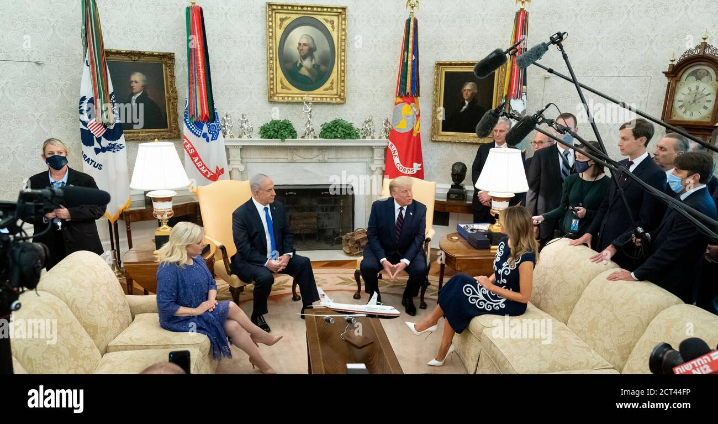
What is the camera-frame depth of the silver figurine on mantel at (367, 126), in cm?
675.8
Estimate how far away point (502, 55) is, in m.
2.473
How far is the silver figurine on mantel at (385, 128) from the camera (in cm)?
686.3
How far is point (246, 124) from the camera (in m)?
6.383
